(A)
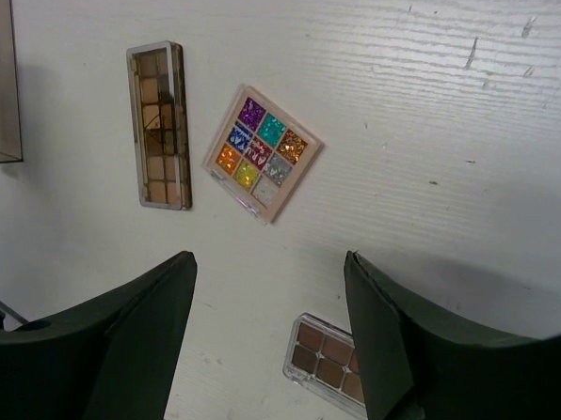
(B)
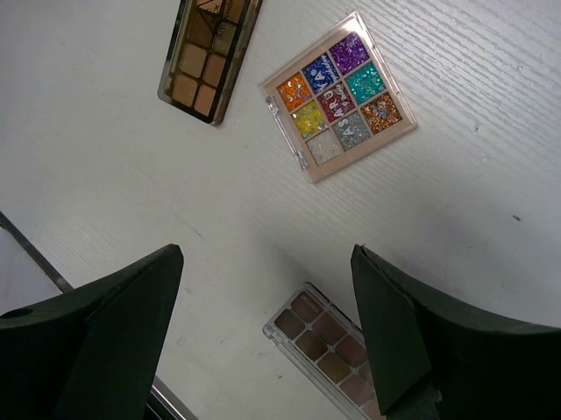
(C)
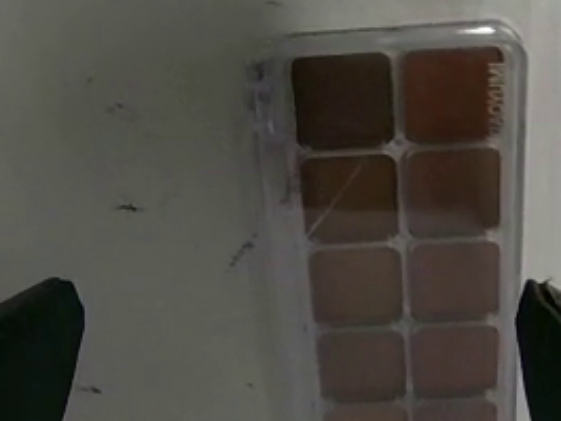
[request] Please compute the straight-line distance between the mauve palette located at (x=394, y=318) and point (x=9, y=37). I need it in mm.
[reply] 98
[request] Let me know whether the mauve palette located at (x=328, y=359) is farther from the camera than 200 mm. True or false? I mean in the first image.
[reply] true
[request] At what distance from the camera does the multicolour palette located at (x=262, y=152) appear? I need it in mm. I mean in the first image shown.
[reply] 255
